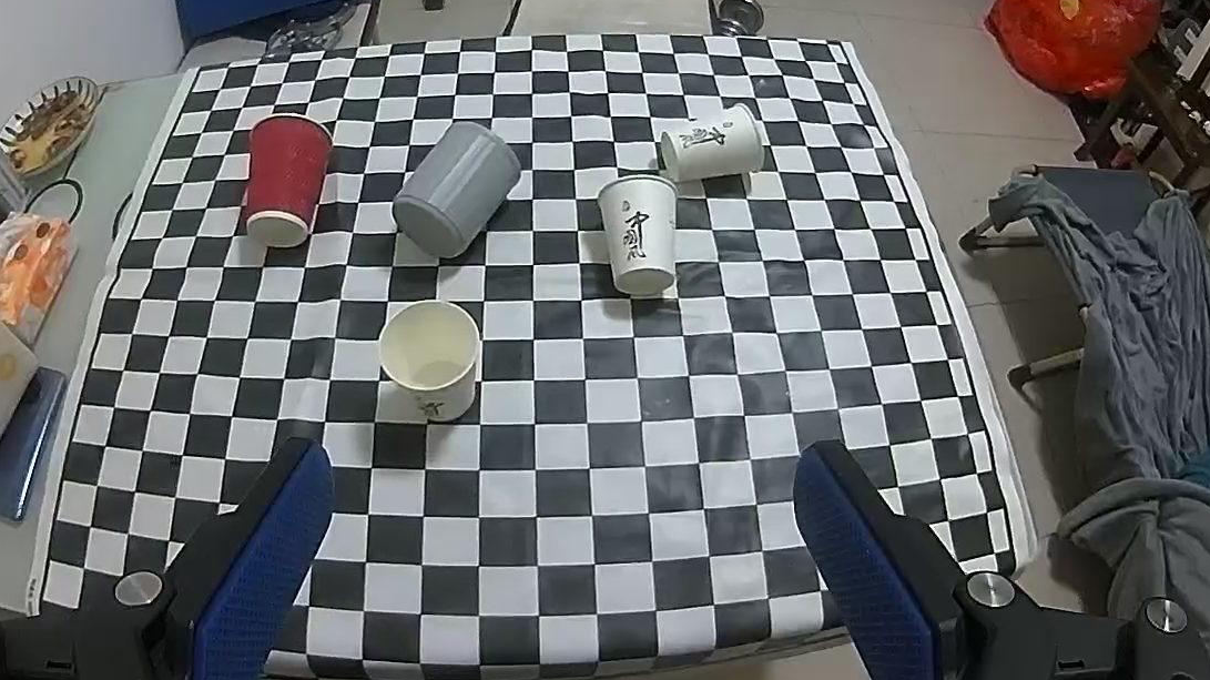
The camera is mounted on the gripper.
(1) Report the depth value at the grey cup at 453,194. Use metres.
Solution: 0.593 metres
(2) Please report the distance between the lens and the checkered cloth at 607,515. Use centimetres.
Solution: 51.0 centimetres
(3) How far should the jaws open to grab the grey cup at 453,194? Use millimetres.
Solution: 81 millimetres
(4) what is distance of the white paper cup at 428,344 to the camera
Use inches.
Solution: 19.8 inches
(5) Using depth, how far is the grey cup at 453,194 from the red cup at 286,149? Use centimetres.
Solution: 18.2 centimetres
